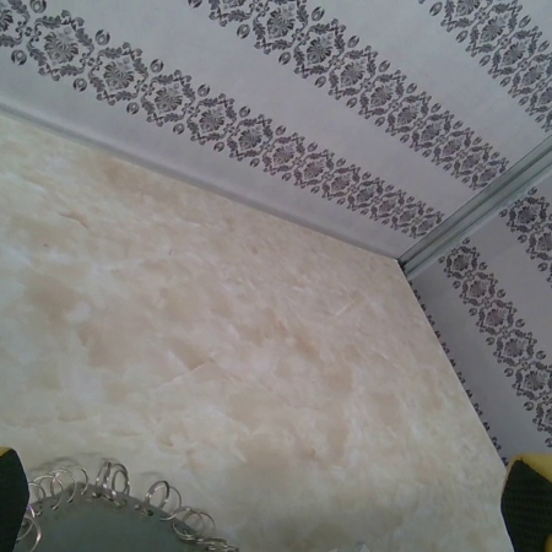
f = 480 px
to point at the thin silvery metal plate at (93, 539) how must the gripper move in left right and up down
Answer in a sentence. Answer: Aiming the tool tip at the thin silvery metal plate without moving forward requires 104 millimetres to the left and 191 millimetres down.
How far is the thin silvery metal plate from where the picture was taken? Answer in a sentence. Answer: From where the picture was taken, the thin silvery metal plate is about 295 millimetres away.
